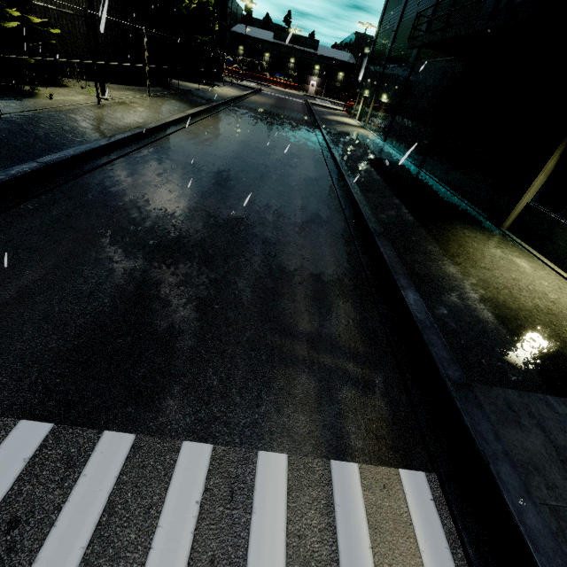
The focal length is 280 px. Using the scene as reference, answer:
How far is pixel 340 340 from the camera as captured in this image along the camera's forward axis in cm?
407

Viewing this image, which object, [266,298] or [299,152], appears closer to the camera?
[266,298]

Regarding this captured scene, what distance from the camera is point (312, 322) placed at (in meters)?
4.24

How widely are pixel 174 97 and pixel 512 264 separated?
69.9 feet

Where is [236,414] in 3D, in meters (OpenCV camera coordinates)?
(-0.49, 1.34, 2.91)

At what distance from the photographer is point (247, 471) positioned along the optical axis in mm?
2521

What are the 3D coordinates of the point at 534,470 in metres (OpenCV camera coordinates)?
(2.48, 1.85, 2.80)

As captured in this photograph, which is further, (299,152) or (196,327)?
(299,152)

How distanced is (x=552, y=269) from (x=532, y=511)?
7708 millimetres

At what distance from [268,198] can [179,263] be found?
13.4ft

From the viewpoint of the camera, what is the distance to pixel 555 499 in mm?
2619

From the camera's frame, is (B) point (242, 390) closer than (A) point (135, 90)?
Yes

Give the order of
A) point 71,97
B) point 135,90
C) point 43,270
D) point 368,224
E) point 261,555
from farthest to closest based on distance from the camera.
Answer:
point 135,90, point 71,97, point 368,224, point 43,270, point 261,555

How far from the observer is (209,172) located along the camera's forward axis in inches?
342

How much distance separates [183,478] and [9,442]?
1462 millimetres

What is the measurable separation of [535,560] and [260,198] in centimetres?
768

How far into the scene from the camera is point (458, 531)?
8.08 ft

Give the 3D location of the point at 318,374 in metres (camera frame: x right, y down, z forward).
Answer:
(0.43, 1.13, 3.52)

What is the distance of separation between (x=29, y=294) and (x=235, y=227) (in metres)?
3.63

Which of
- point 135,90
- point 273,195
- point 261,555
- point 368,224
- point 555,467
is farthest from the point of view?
point 135,90

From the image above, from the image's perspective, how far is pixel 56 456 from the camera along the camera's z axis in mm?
2326

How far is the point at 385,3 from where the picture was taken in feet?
96.5

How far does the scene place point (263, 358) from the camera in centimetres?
354
